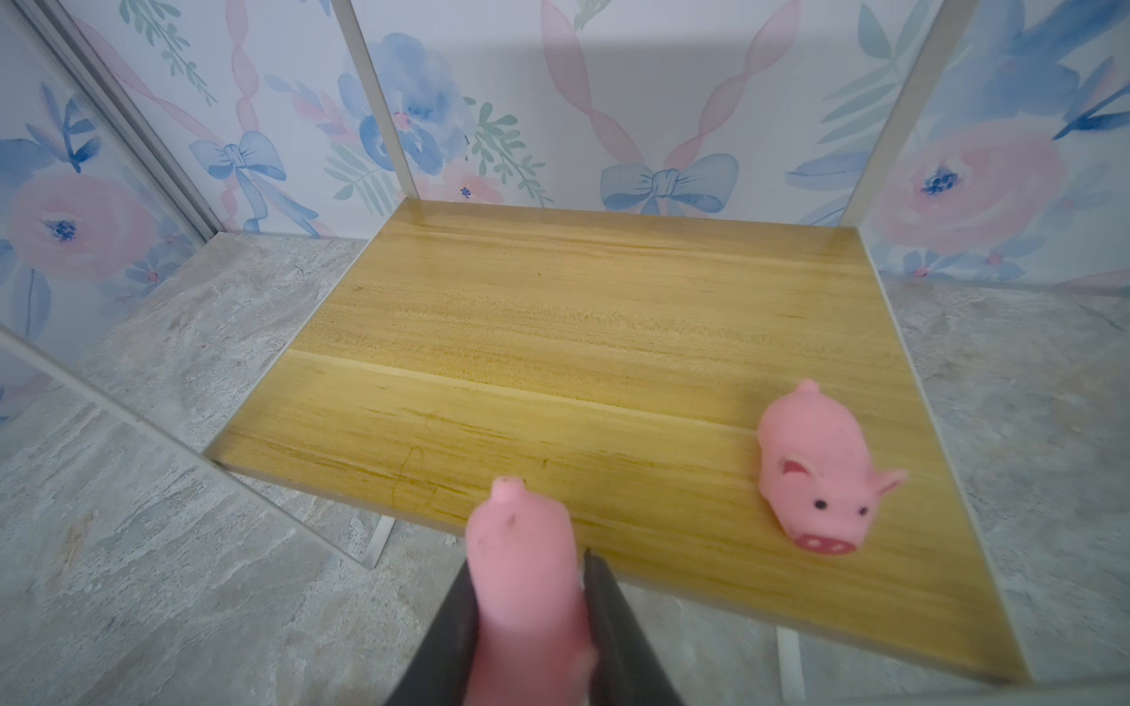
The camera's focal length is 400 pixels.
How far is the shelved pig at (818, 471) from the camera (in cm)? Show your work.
Real span: about 3.7 cm
Opposite edges: (773, 514), (862, 431)
Apparent span = sqrt((862 - 773)^2 + (514 - 431)^2) = 122 px
Depth = focal length * real span / apparent span = 400 * 3.7 / 122 = 12.1 cm
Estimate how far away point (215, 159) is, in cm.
55.4
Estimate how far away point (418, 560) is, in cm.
29.5
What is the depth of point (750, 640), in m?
0.25
